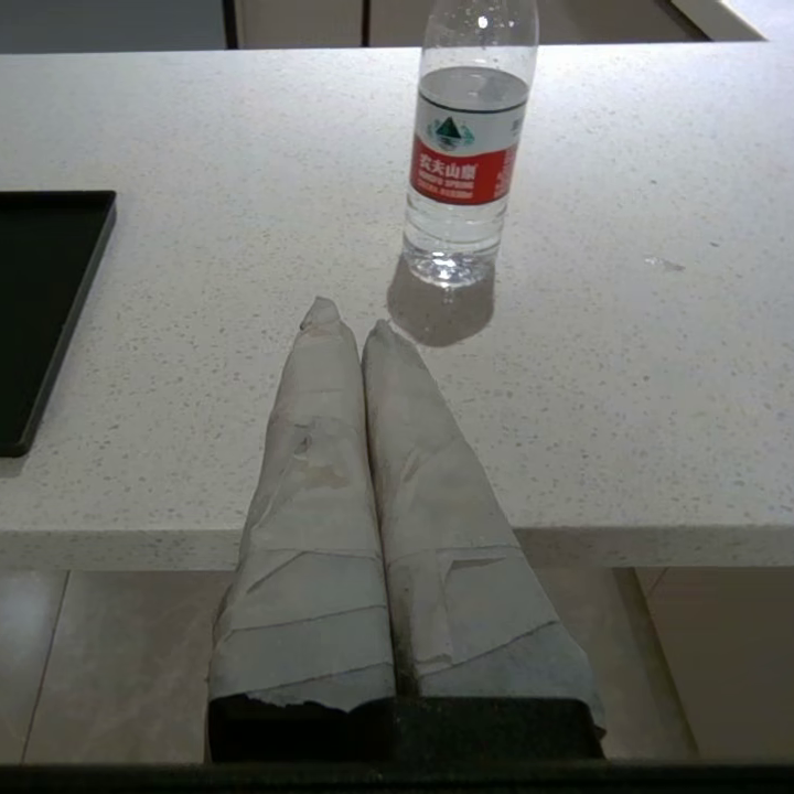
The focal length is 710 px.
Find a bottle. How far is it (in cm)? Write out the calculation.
Pixel: (483, 31)
Opposite edges: (414, 131), (516, 148)
Apparent span = sqrt((516 - 414)^2 + (148 - 131)^2) = 103 px
Real span ≈ 5.7 cm
Distance from the camera = focal length * real span / apparent span = 710 * 5.7 / 103 = 39.3 cm
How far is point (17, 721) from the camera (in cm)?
107.2
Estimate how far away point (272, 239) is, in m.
0.50
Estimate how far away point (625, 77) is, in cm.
66.7
